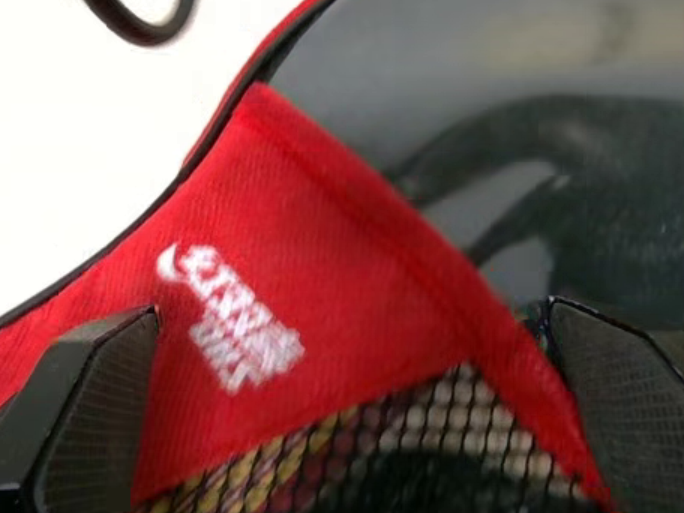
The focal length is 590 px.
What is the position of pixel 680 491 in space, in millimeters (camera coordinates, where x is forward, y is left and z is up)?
(75, -42, -29)

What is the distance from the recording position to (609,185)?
114mm

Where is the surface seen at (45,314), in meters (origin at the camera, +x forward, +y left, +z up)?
(0.118, 0.062, -0.012)

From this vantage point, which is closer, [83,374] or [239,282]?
[83,374]

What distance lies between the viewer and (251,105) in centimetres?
12.4

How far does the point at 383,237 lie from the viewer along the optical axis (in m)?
0.10

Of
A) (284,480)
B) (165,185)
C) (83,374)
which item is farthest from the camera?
(165,185)

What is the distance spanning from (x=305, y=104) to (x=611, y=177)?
63 millimetres

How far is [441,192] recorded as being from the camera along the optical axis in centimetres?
12.1

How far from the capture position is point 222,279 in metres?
0.11

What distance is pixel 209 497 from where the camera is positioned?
0.315ft

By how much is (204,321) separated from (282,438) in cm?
2.6

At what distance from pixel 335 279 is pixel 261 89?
47 mm

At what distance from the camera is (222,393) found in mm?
102

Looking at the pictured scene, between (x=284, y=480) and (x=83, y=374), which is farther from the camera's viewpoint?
(x=284, y=480)

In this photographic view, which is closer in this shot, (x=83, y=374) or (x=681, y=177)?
(x=83, y=374)

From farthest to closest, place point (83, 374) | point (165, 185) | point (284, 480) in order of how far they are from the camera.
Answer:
1. point (165, 185)
2. point (284, 480)
3. point (83, 374)

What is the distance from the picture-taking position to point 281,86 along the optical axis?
0.436ft

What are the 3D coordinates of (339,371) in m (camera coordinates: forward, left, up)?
(0.104, 0.001, -0.020)

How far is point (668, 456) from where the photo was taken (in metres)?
0.08

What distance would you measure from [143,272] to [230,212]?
2.1 centimetres

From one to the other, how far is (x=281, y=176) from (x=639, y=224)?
0.07 metres

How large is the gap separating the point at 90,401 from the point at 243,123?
7.2cm
